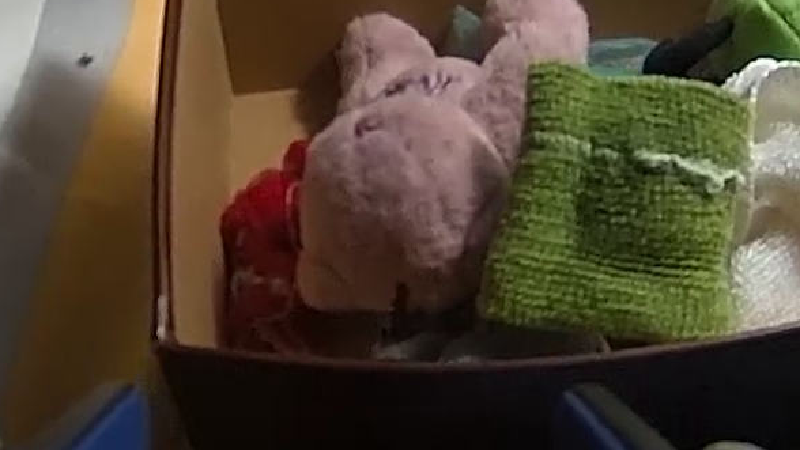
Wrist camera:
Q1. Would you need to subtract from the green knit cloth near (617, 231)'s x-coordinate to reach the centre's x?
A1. yes

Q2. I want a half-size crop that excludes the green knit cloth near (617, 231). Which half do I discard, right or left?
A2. right

